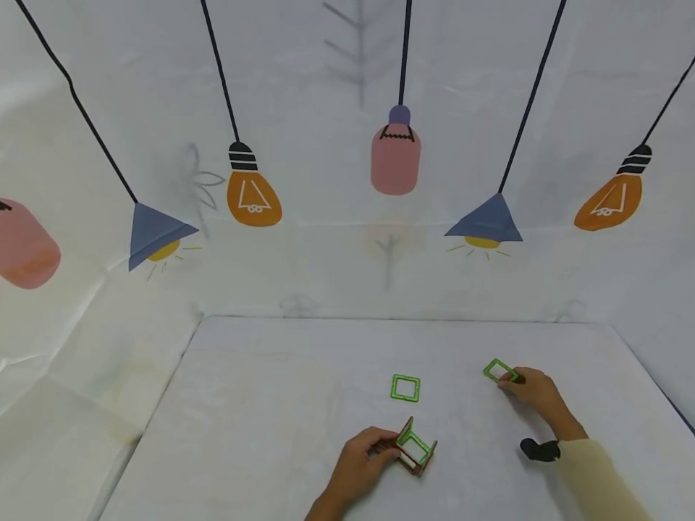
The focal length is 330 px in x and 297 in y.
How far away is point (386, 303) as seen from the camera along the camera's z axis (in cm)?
77.1

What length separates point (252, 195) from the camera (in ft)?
1.910

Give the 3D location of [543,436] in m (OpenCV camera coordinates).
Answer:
(0.328, 0.328, 0.545)

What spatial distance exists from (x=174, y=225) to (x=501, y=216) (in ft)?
1.943

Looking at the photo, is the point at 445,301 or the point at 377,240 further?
the point at 445,301

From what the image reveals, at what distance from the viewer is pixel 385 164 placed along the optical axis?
52.5 cm

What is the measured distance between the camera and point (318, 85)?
1.499 ft

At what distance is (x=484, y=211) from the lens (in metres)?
0.574

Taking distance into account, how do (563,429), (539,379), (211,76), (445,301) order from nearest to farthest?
(211,76) < (563,429) < (539,379) < (445,301)

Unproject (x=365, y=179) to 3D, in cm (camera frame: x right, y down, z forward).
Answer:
(3.0, -15.0, 54.8)

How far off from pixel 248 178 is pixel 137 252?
239 mm

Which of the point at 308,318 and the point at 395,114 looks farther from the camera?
the point at 308,318

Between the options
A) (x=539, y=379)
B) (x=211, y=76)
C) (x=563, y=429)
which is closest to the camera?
(x=211, y=76)

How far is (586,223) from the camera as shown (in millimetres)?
588

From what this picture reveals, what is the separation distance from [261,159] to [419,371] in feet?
1.813

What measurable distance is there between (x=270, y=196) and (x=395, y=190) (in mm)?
216

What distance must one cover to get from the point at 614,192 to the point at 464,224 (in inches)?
9.58

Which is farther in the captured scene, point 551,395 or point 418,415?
point 418,415

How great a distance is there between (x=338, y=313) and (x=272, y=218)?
0.324 meters

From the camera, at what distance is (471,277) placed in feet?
2.274

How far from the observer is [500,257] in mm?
648

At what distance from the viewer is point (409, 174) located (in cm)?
53.1

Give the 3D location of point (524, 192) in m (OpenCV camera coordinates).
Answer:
(0.291, -0.125, 0.539)
